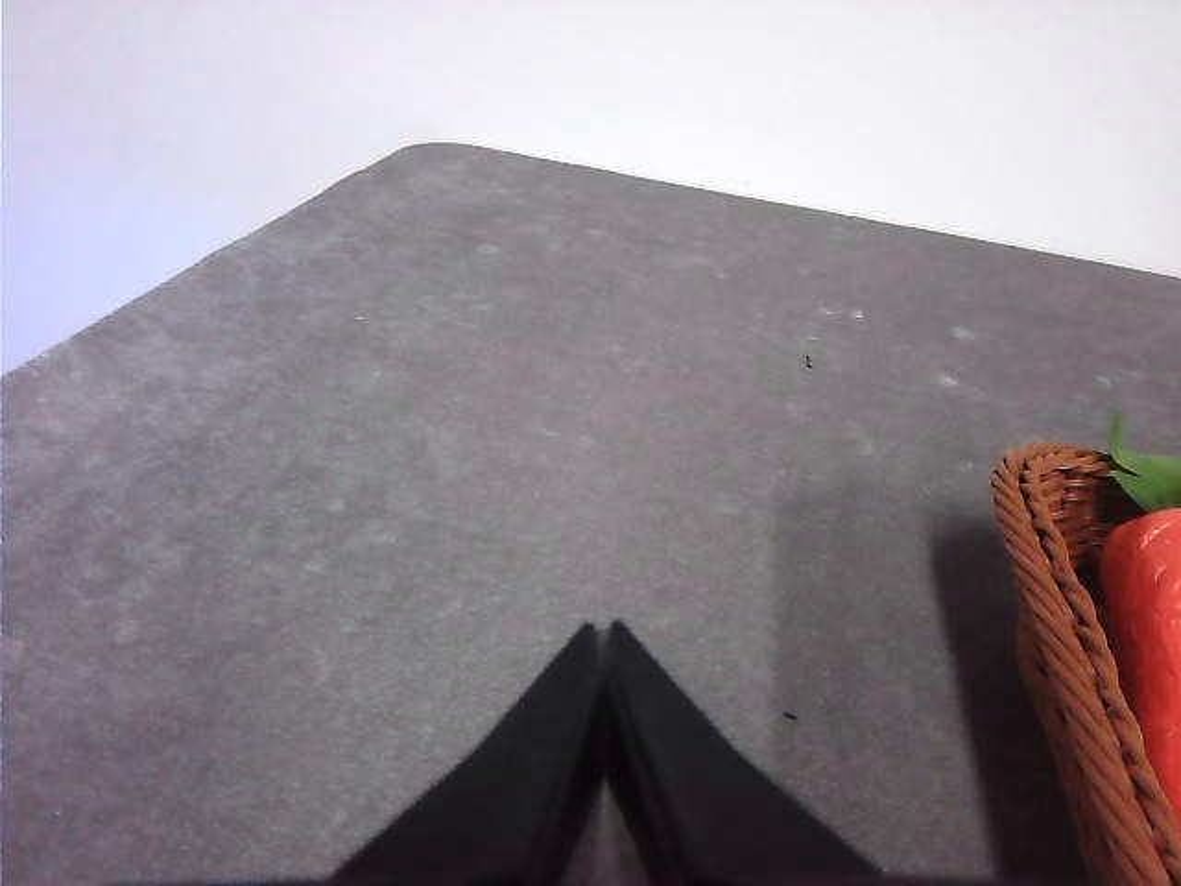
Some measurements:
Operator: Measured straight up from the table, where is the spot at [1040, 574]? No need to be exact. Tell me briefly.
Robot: Relative to the table, the height of the spot at [1040, 574] is 65 mm.
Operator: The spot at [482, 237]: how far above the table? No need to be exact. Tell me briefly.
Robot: Measured up from the table, the spot at [482, 237] is at 0 mm.
